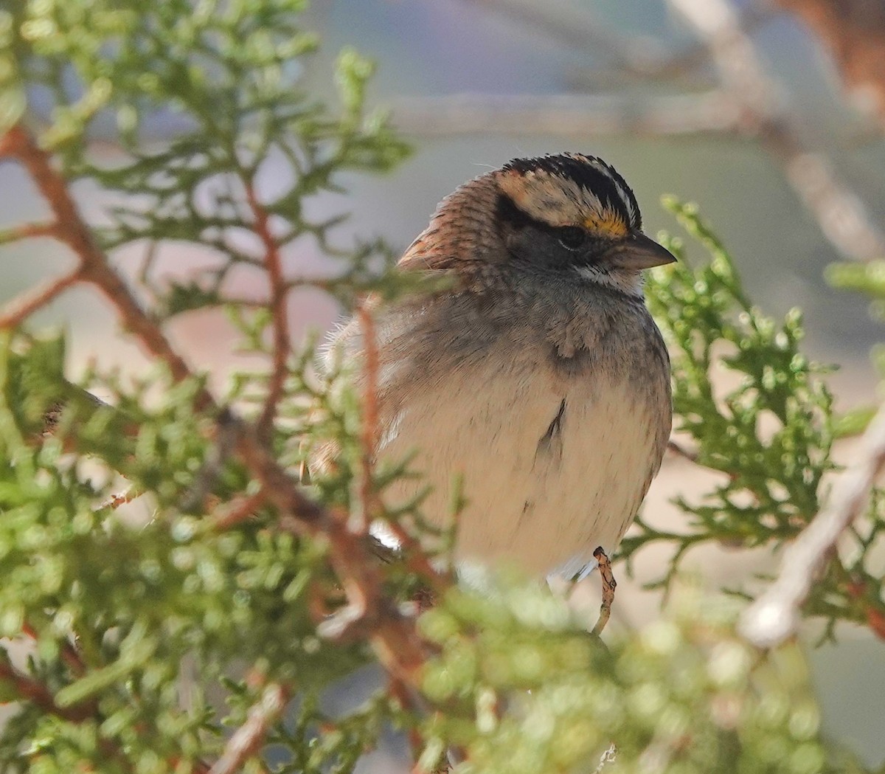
i wonder if the sparrow is wider than 5.4 centimeters
(a) No (b) Yes
b
Along the viewing direction, how far away is the sparrow?
(a) 43 centimeters (b) 20 centimeters
a
Can you tell how far the sunlit green sprig near (743, 414) is from the camera?
(a) 19 centimeters (b) 54 centimeters (c) 27 centimeters (d) 38 centimeters
d
